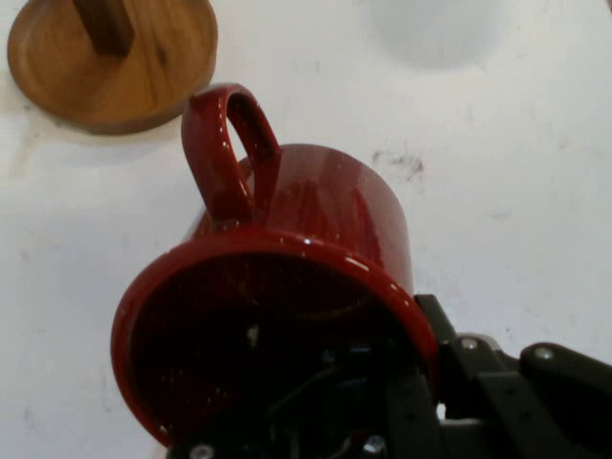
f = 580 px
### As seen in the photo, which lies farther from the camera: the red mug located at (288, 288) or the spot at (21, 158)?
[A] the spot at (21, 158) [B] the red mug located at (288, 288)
[A]

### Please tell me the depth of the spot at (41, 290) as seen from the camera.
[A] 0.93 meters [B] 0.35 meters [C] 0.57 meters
[B]

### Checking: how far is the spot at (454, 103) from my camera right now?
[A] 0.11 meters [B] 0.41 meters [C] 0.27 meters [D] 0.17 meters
[B]

